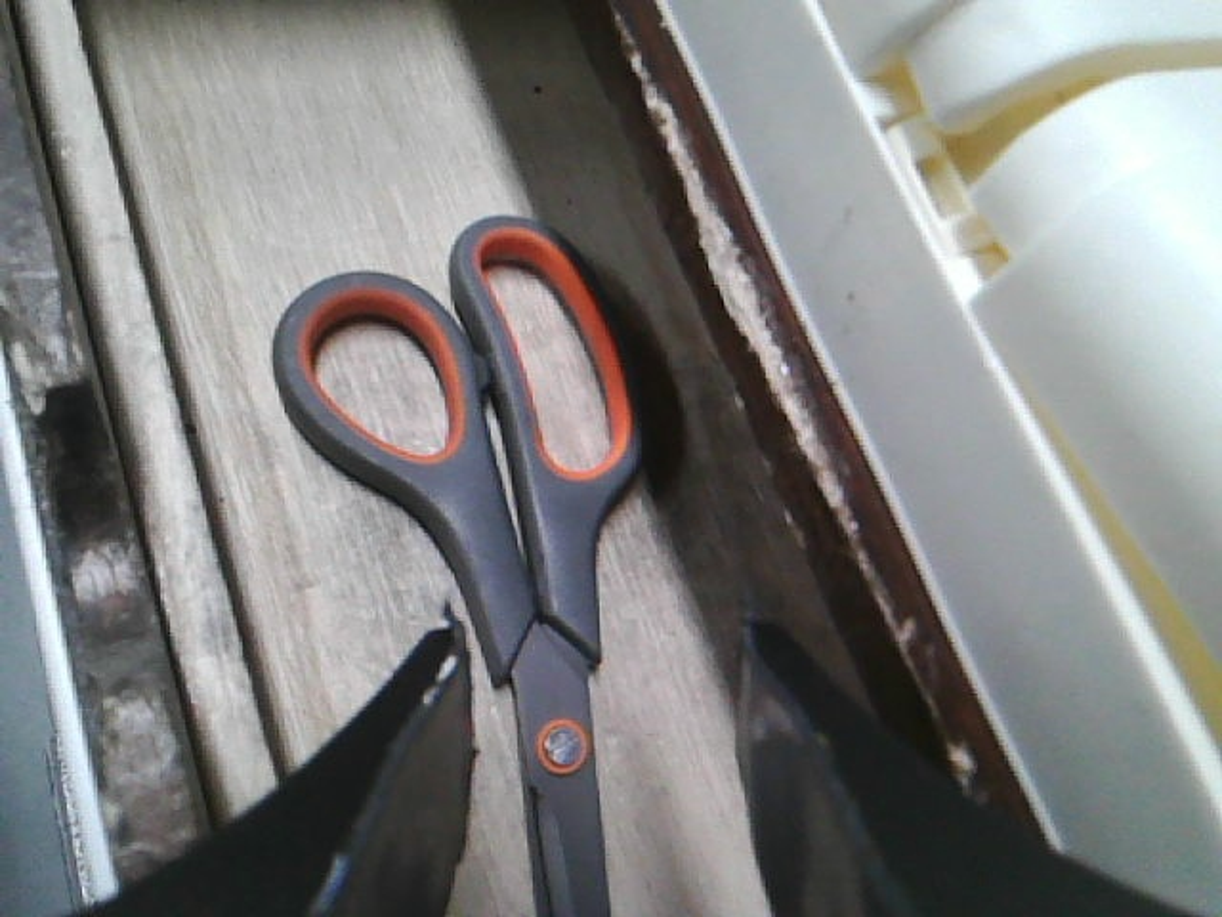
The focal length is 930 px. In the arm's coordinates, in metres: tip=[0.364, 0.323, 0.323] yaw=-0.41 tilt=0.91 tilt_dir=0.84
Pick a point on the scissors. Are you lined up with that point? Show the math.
Scissors: pixel (531, 602)
Going straight down, the gripper lands at: (471, 785)
Error right in the picture ≈ 0.008 m
Error up in the picture ≈ 0.034 m
Picture right, in the arm's axes = (cos(yaw), sin(yaw)) = (cos(-0.41), sin(-0.41)) = (0.917, -0.399)
Picture up, in the arm's axes = (-sin(yaw), cos(yaw)) = (0.399, 0.917)
Move = error right × picture right + error up × picture up = 0.008 × (0.917, -0.399) + 0.034 × (0.399, 0.917) = (0.021, 0.028) m
Target = tip + move = (0.364, 0.323) + (0.021, 0.028) = (0.385, 0.351) m
Distance to move = √(0.021² + 0.028²) = 0.035 m
Lined up (within 0.02 m)? 0.035 ≥ 0.02, so no
